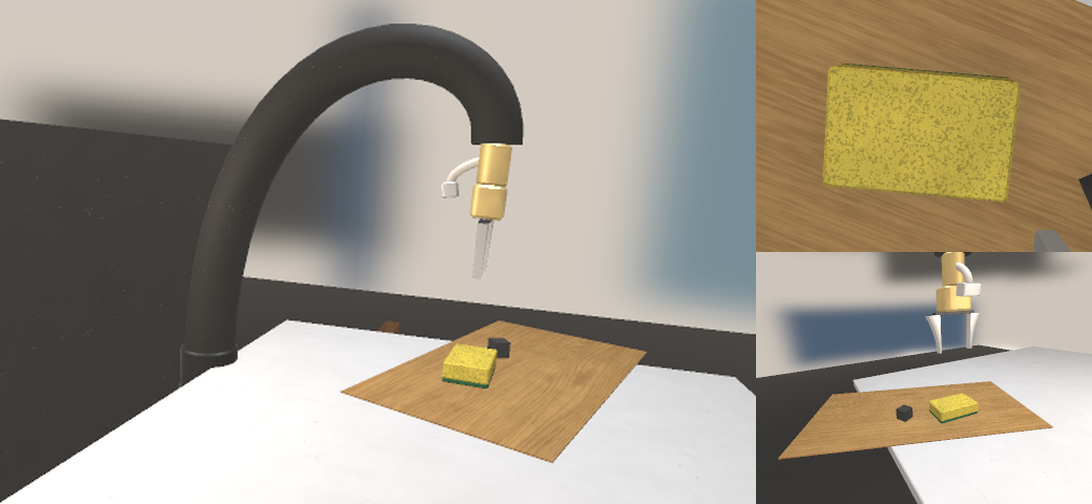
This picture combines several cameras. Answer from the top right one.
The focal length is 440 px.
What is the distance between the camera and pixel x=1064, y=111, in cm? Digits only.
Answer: 28.3
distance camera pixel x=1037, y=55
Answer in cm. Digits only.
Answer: 27.7
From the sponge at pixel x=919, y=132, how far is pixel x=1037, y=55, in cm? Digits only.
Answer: 9.1
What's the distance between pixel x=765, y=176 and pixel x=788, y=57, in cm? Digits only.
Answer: 8.2
